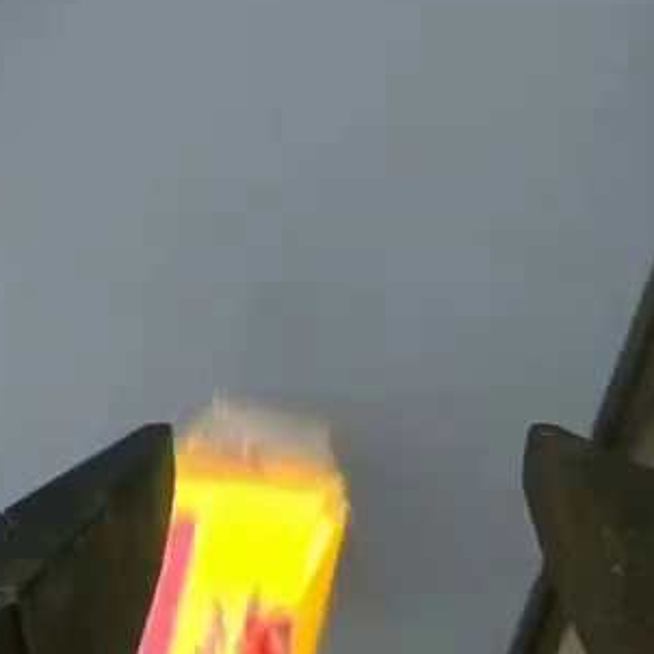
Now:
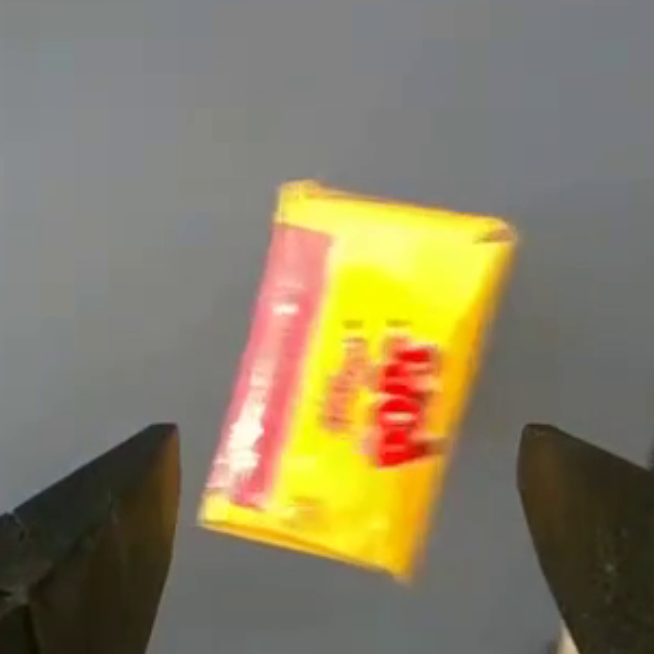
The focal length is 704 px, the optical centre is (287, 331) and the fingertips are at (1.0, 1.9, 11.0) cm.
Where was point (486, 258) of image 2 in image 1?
[324, 534]
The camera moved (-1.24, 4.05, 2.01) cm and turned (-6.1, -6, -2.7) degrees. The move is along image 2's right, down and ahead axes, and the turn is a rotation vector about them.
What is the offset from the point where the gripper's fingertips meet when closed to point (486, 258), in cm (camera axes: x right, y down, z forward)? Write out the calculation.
Match in image 1: (324, 534)
Lens distortion: small
Without the rotation = (324, 534) rotated by (6.1, 6, 2.7) degrees = (389, 460)
Parallax in y = 460 - 258 = 202 px
Pixels from centre = 460 - 331 = 129 px
Depth = (focal length * move down - pixels from centre * move ahead) / parallax = (704 * 4.05 - 129 * 2.01) / 202 = (2851.2 - 259.29) / 202 = 2591.91 / 202 = 12.8 cm
Right of the camera = (x - centre x) * depth / focal length = (486 - 287) * 12.8 / 704 = 3.6 cm
Down from the camera = (y - centre y) * depth / focal length = (258 - 331) * 12.8 / 704 = -1.3 cm
Offset = (right, down, depth) - fingertips = (3.6, -1.3, 12.8) - (1.0, 1.9, 11.0) = (2.6, -3.2, 1.8) cm
Would closing now pinch that exact spot? no
